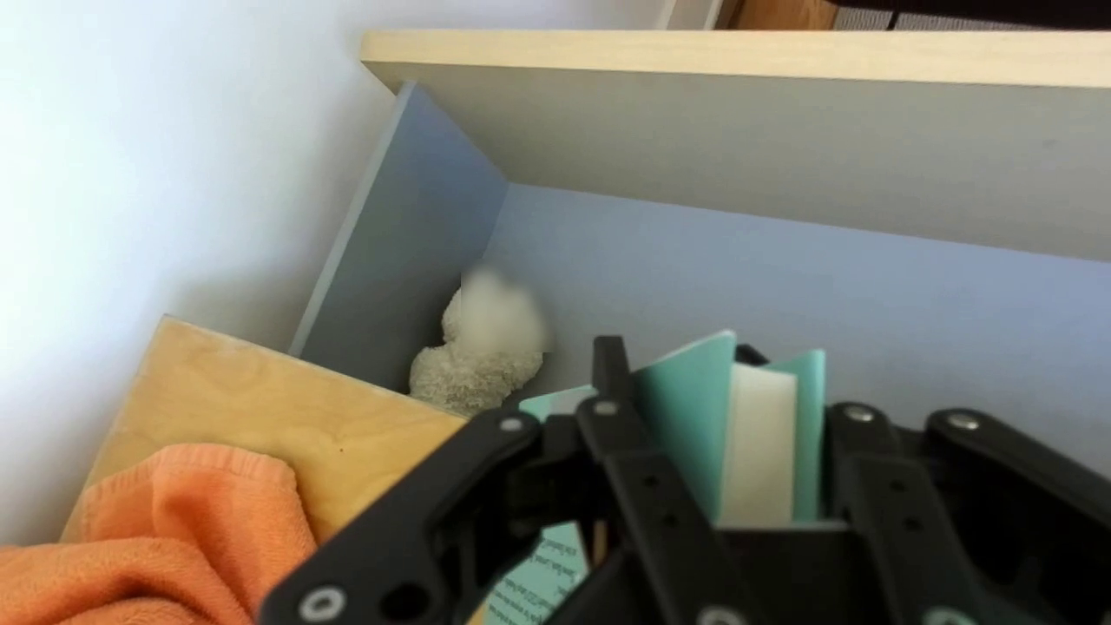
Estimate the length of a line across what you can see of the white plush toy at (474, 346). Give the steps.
Actual span ≈ 8.1 cm
Edges: (443, 327), (529, 379)
Span in pixels = √((529 - 443)² + (379 - 327)²) = 100 px
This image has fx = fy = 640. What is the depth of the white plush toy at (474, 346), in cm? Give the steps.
Distance = focal length · actual span / span in pixels = 640 · 8.1 / 100 = 51.8 cm
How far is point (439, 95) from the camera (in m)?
0.491
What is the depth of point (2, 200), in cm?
36.0
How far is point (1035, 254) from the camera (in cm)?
41.9
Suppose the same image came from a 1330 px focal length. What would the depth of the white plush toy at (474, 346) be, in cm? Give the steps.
Distance = focal length · actual span / span in pixels = 1330 · 8.1 / 100 = 107.7 cm
